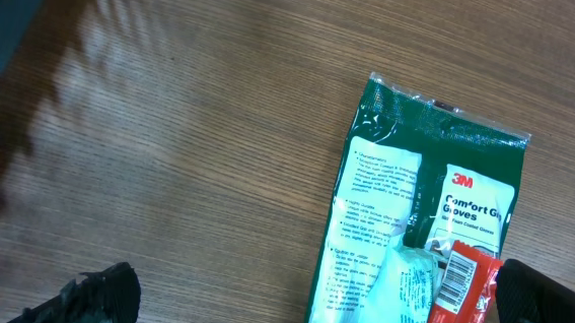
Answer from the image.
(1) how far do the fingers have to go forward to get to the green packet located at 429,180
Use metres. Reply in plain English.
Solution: The gripper's remaining advance to be level with the green packet located at 429,180 is 0.13 metres.
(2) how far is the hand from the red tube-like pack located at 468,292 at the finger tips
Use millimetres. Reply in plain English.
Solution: The straight-line distance between the gripper tips and the red tube-like pack located at 468,292 is 129 millimetres.
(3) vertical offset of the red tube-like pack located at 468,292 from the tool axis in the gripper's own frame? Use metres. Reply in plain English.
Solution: In the gripper's own frame, the vertical correction needed to align with the red tube-like pack located at 468,292 is 0.08 metres down.
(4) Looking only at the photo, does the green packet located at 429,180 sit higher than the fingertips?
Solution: Yes.
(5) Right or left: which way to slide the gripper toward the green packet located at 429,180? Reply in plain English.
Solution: In this image, the green packet located at 429,180 sits on the gripper's right.
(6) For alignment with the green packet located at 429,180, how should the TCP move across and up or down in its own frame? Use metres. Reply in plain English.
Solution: To line the gripper up with the green packet located at 429,180 in its own frame, it should move 0.07 metres right and 0.04 metres down.
